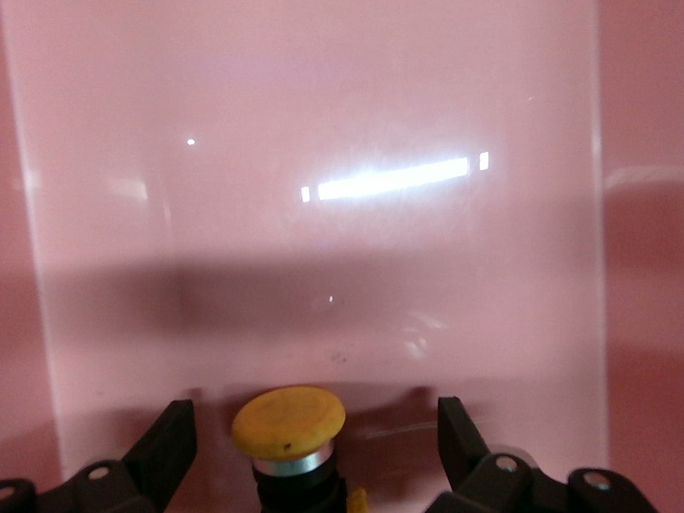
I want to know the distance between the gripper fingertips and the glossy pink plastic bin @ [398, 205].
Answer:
roughly 86 millimetres
